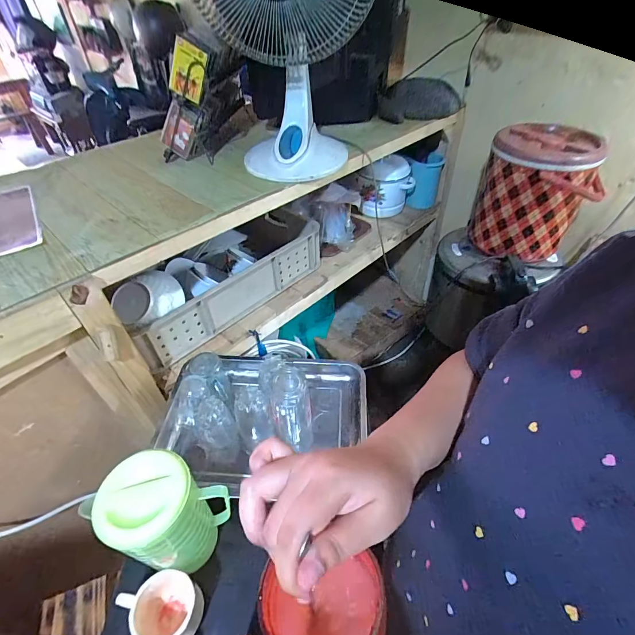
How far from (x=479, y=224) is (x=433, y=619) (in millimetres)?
1069

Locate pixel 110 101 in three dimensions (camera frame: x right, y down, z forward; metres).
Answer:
(-1.250, -1.302, 2.165)

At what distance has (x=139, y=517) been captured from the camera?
417mm

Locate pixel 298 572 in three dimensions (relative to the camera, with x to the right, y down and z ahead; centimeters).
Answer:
(-1.0, 13.2, 18.6)

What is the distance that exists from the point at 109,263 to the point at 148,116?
200.4 cm

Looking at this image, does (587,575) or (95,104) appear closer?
(587,575)

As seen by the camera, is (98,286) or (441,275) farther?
(441,275)

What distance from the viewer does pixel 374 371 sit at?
1.528 meters

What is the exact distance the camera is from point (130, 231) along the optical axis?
2.135 feet

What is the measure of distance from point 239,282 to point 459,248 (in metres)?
0.726

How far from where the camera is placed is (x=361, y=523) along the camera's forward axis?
0.702ft

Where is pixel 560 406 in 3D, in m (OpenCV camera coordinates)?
(0.149, 0.055, 0.220)

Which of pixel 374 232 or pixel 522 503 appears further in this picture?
pixel 374 232

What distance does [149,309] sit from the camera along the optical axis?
79.4 cm

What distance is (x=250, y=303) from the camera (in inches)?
37.50

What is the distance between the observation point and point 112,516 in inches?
16.12

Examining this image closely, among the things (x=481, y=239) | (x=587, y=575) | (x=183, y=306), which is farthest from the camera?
(x=481, y=239)

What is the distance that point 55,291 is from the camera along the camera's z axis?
546 millimetres

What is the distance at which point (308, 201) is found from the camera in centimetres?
107.8

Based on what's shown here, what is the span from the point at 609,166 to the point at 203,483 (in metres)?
1.323

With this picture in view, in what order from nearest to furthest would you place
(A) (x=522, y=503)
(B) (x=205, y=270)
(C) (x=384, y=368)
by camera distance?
(A) (x=522, y=503) → (B) (x=205, y=270) → (C) (x=384, y=368)

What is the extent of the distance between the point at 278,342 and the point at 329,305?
69.8 cm

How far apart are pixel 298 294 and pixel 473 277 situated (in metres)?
0.535
